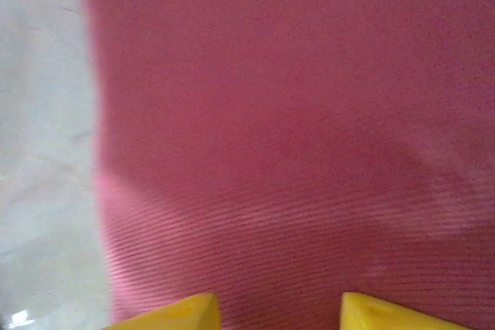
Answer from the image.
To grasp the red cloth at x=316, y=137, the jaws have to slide right.
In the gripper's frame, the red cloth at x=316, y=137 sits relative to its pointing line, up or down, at 4 cm up.
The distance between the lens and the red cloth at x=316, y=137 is 11 cm.
